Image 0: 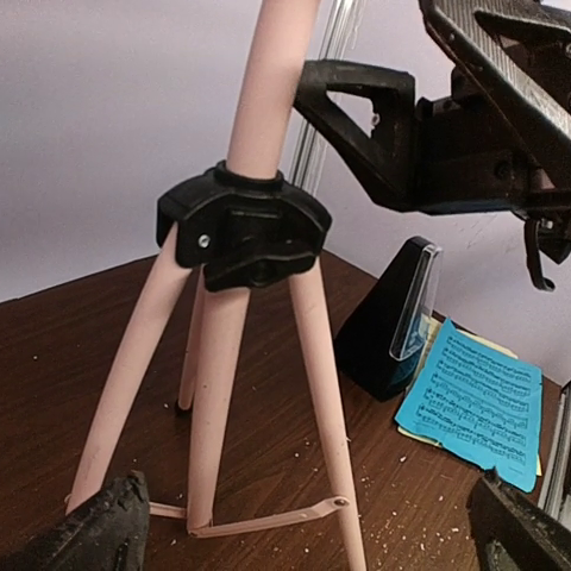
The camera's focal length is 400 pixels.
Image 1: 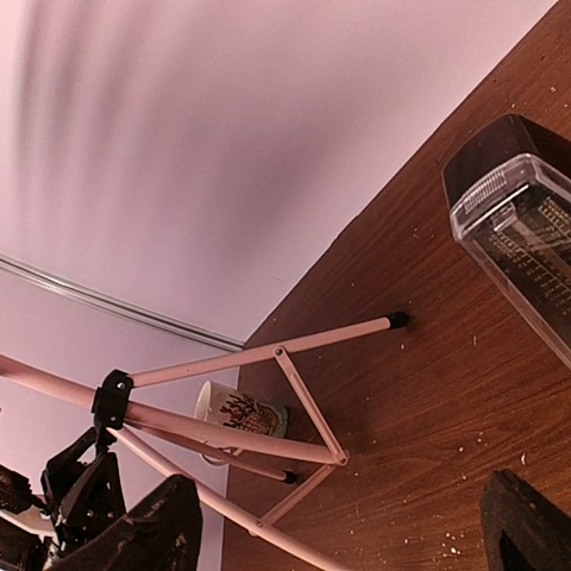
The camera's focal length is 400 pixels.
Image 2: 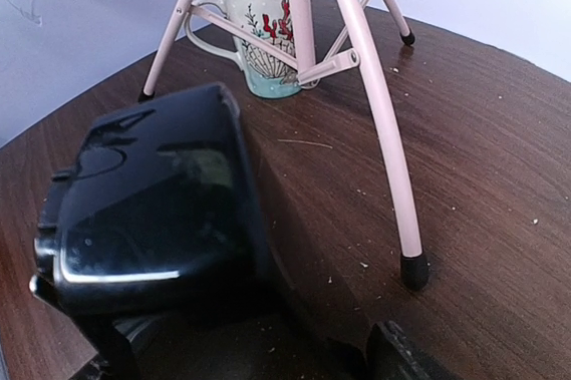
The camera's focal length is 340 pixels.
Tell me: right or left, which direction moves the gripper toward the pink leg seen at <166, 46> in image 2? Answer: left
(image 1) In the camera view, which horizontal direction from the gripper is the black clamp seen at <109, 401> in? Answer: left
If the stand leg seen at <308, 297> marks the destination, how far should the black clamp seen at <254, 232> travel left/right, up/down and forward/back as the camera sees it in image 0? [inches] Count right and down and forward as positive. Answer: [0.7, 0.9, 0.9]
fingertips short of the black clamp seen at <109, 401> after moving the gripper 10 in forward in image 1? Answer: No.
